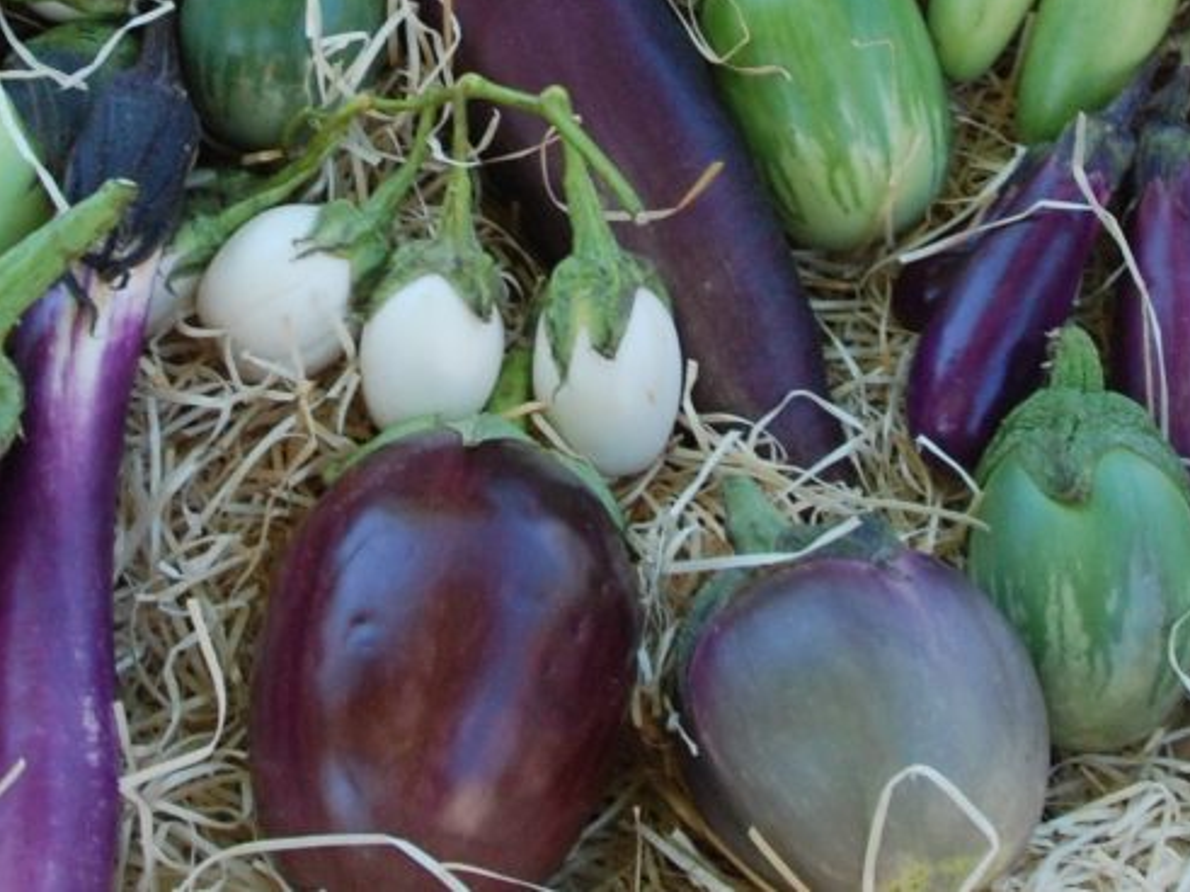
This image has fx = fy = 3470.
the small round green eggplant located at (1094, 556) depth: 79.0 cm
